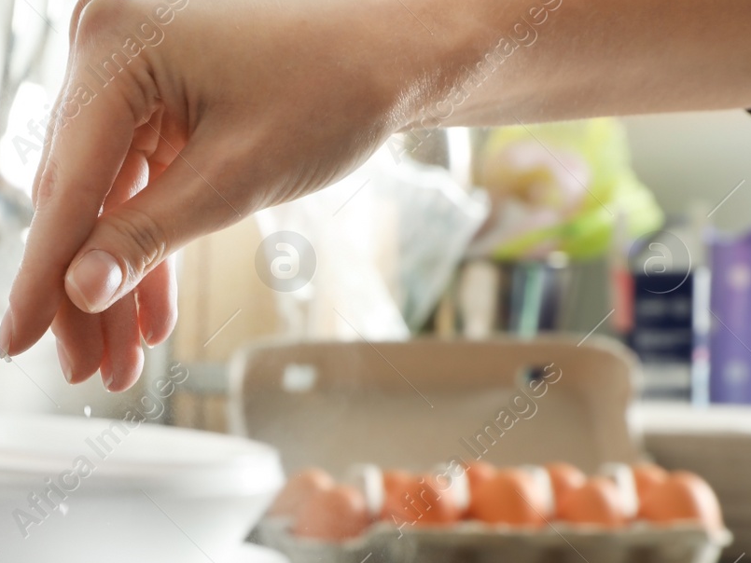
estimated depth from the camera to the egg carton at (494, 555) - 1372 millimeters.
